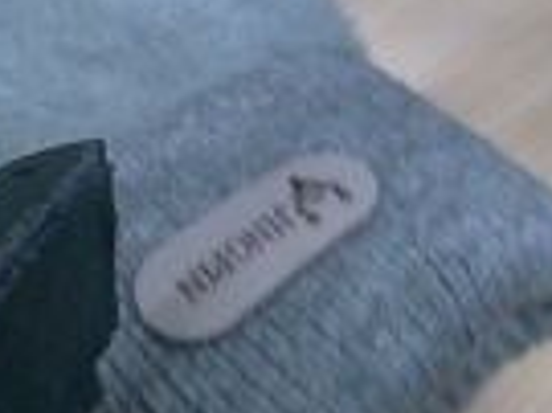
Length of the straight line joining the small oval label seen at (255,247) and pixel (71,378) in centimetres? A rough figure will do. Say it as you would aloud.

four centimetres

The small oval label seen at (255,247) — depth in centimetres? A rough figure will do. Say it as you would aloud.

twelve centimetres

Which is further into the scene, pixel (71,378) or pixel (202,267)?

pixel (202,267)

